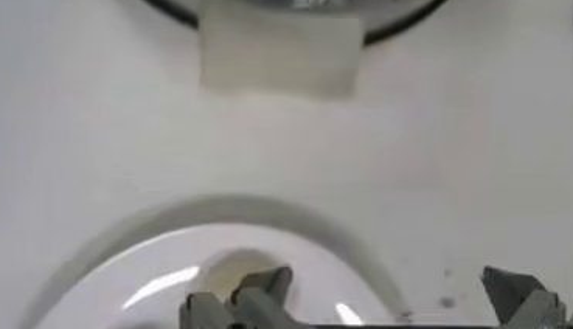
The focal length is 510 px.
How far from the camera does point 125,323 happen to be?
16.05 inches

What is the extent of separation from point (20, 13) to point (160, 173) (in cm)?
16.8

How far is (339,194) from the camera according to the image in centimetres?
44.0

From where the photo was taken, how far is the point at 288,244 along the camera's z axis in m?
0.422

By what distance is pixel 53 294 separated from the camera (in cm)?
41.5

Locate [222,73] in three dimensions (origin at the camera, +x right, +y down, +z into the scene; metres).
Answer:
(-0.052, -0.077, 0.445)

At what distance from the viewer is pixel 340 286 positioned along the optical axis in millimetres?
425

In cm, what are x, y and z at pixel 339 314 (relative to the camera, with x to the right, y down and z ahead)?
(4.5, 12.5, 42.5)

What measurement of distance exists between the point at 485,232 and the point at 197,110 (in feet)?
0.904

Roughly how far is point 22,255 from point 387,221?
286 mm

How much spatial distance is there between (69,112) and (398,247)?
0.291 meters

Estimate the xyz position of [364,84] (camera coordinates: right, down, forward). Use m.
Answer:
(0.071, -0.072, 0.453)

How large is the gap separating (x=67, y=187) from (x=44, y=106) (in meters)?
0.067

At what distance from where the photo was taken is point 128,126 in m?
0.434

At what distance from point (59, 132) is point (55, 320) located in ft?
0.466

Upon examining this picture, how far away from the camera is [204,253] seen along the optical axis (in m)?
0.416

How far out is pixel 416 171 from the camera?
1.469ft

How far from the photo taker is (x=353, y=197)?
44.0cm
